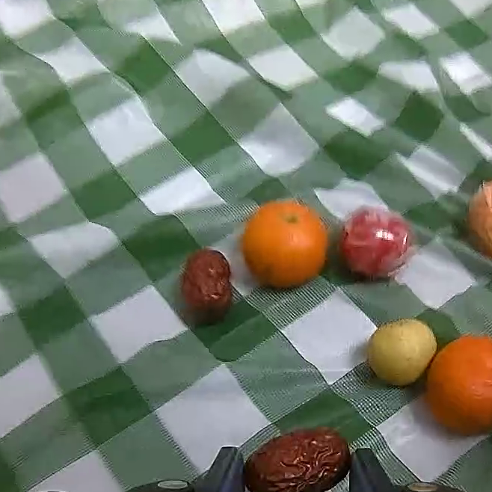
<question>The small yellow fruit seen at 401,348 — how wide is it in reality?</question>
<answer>2.4 cm</answer>
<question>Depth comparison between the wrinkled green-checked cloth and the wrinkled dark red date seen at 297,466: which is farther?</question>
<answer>The wrinkled green-checked cloth</answer>
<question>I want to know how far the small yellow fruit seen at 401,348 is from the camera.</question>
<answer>20.5 cm</answer>
